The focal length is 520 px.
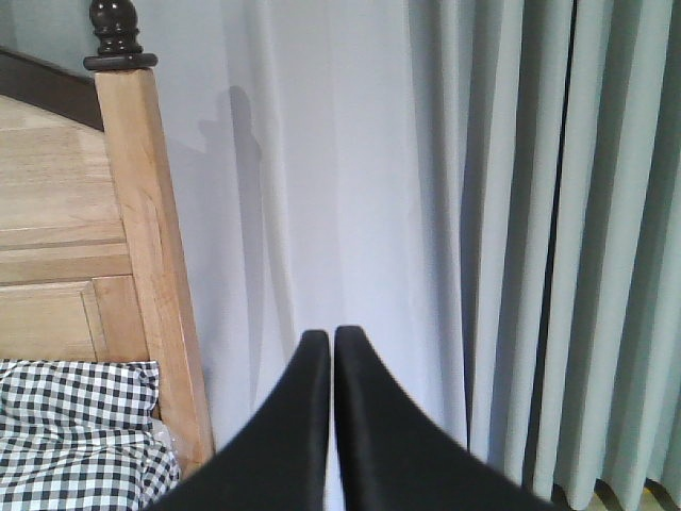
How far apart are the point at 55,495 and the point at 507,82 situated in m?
0.90

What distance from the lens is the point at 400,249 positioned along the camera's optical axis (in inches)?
35.30

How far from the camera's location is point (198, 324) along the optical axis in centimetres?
92.9

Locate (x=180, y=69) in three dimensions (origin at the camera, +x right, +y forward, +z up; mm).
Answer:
(-238, 840, 259)

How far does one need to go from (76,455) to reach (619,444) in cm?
110.7

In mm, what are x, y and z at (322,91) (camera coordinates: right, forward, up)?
(-11, 821, 221)

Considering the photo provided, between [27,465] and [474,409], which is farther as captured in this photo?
[474,409]

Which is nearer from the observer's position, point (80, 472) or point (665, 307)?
point (80, 472)

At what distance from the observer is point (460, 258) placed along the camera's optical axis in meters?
1.01

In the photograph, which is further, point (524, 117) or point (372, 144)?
point (524, 117)

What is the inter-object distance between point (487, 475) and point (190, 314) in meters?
0.83

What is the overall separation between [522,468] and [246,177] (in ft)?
2.94

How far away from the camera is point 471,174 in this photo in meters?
0.98

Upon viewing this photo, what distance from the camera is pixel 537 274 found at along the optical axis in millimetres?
1011

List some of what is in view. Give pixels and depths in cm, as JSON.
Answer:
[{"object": "bedpost", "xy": [144, 257], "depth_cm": 77.8}]

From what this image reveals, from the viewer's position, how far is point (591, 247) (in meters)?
1.05

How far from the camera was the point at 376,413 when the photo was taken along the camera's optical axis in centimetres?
8.2

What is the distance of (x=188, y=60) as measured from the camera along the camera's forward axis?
2.743 ft
